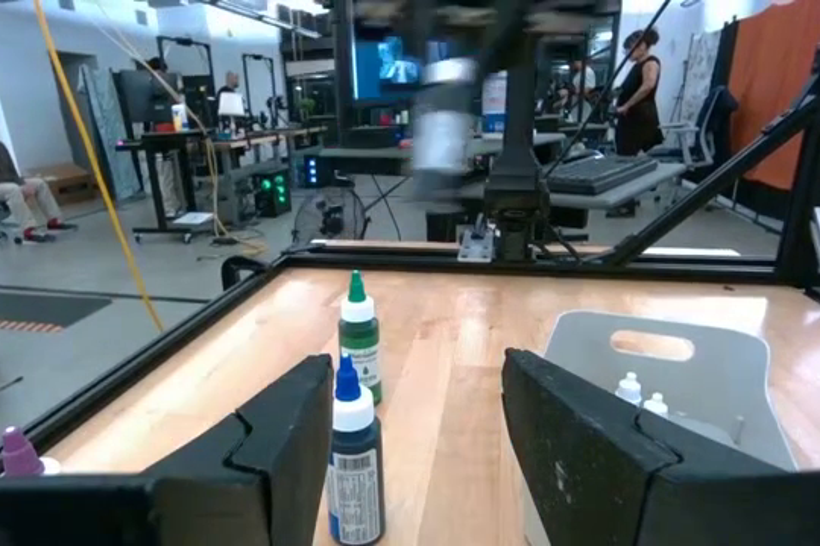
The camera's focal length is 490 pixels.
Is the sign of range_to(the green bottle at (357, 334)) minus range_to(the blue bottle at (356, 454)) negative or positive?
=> Positive.
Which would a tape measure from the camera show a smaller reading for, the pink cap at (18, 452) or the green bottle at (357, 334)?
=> The pink cap.
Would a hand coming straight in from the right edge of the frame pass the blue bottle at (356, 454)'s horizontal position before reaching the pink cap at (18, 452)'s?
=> Yes.
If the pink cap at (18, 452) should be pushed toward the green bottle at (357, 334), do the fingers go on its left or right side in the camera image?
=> Left.
